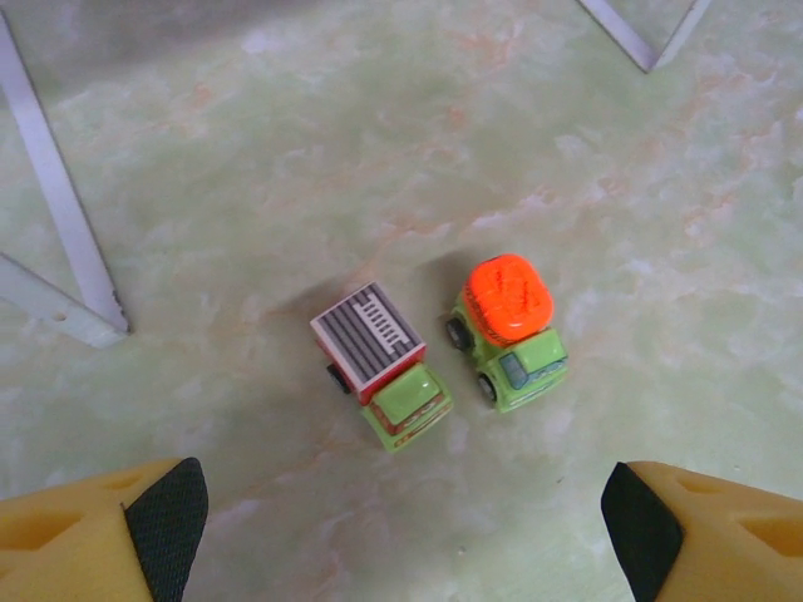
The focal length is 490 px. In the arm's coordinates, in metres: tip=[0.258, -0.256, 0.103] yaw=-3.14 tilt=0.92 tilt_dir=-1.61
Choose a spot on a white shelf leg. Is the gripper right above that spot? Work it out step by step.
White shelf leg: at (73, 233)
Where the gripper would land: (395, 481)
Gap right in the picture: about -0.137 m
Gap up in the picture: about 0.094 m
Picture right, in the arm's axes = (cos(yaw), sin(yaw)) = (cos(-3.14), sin(-3.14)) = (-1.000, -0.002)
Picture up, in the arm's axes = (-sin(yaw), cos(yaw)) = (0.002, -1.000)
Move = gap right * picture right + gap up * picture up = -0.137 * (-1.000, -0.002) + 0.094 * (0.002, -1.000) = (0.137, -0.094) m
New position = tip + move = (0.258, -0.256) + (0.137, -0.094) = (0.395, -0.350) m
Length of the move = sqrt(0.137^2 + (-0.094)^2) = 0.166 m
Lined up (within 0.02 m)? 0.166 >= 0.02, so no
